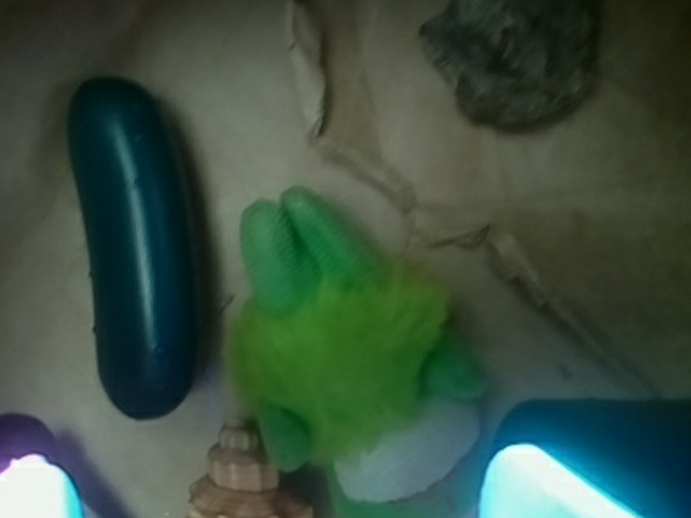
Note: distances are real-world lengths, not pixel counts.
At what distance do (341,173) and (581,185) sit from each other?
0.056 metres

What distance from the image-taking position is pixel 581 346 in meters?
0.138

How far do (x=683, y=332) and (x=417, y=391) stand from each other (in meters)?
0.070

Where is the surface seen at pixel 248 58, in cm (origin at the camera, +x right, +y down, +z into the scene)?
(-2.2, -4.6, 13.0)

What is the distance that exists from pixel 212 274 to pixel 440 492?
66mm

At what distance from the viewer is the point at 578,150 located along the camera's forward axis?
0.139 metres

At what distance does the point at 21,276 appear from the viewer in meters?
0.124

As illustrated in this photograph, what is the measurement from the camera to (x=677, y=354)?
14.0 cm

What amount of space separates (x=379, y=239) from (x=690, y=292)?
0.073 m

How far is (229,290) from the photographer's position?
0.130 m

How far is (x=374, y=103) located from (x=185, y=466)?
9.4 cm

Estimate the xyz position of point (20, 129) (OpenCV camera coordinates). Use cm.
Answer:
(-7.1, -2.9, 11.7)

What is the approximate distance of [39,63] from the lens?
0.375ft

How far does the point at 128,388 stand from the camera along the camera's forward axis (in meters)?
0.116

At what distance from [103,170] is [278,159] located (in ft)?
0.128

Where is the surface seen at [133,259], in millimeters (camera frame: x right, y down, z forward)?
(-43, 0, 114)

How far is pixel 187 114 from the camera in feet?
0.421

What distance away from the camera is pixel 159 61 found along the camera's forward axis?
126mm
